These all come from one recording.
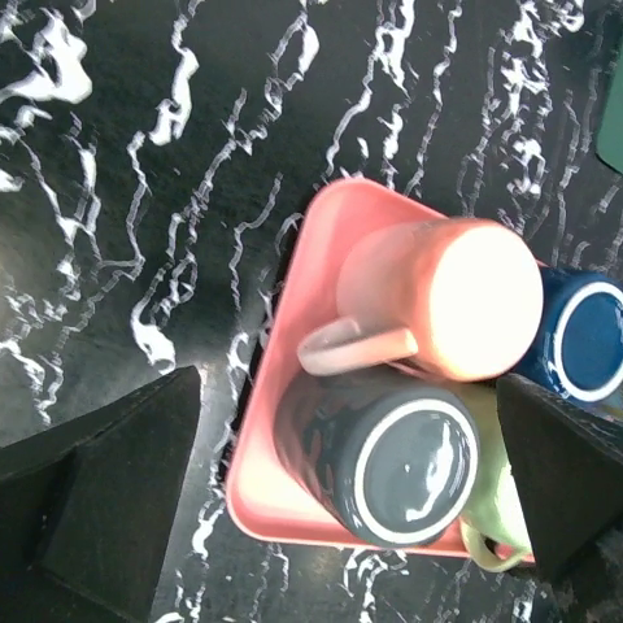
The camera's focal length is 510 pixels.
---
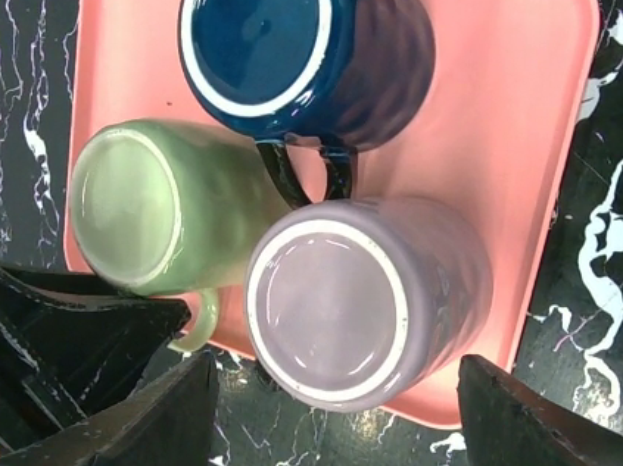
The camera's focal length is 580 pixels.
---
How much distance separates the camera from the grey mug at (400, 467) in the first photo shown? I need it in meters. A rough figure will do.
0.24m
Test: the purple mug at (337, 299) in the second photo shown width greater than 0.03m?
yes
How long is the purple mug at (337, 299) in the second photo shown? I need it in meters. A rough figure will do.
0.11m
